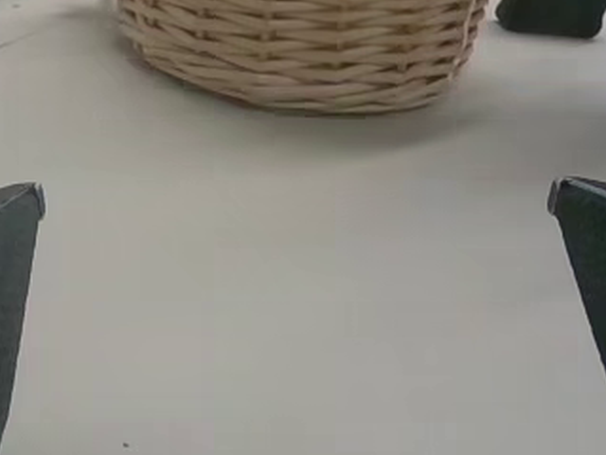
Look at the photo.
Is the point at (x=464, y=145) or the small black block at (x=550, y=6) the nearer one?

the point at (x=464, y=145)

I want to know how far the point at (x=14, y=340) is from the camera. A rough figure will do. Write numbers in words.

nine centimetres

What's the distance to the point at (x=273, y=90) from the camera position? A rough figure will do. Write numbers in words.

thirty-four centimetres

